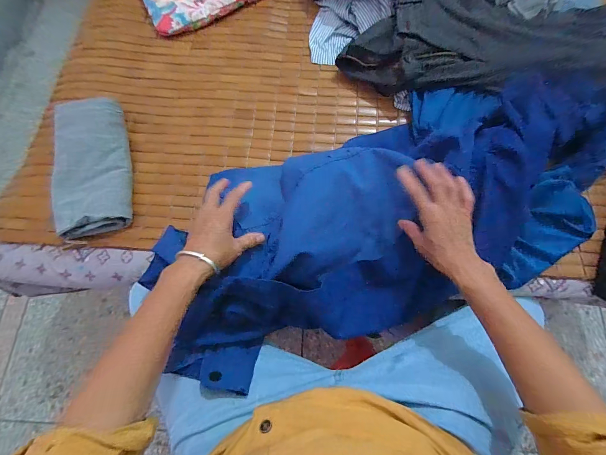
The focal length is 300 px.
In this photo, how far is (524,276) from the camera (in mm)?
457

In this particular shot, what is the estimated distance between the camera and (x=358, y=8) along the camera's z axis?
62.4cm

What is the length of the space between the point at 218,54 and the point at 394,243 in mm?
551

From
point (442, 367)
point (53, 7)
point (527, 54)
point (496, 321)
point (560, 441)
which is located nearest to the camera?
point (560, 441)

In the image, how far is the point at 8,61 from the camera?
128.2cm

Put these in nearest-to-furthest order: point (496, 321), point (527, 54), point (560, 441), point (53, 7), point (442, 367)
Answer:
point (560, 441) → point (496, 321) → point (442, 367) → point (527, 54) → point (53, 7)

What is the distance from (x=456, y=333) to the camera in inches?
17.36

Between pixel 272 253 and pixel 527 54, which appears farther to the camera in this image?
pixel 527 54

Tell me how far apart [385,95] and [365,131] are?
0.282 feet

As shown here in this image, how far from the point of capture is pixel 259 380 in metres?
0.424

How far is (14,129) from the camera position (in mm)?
1278

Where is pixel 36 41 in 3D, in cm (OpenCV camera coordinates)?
(-119.2, -84.2, 138.9)

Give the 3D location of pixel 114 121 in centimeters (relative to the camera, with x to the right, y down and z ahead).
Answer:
(-33.8, -19.3, 55.5)

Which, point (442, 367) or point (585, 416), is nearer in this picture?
point (585, 416)

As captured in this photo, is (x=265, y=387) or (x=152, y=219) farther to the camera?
(x=152, y=219)

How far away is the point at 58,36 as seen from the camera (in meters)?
1.485

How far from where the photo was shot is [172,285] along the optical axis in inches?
13.61

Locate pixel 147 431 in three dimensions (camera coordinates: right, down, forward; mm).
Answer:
(-149, 196, 309)

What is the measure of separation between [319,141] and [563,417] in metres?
0.512

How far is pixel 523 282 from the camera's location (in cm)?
45.7

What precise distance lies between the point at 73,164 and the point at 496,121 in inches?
27.77

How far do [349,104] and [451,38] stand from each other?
0.221 m

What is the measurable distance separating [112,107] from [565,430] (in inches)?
30.13
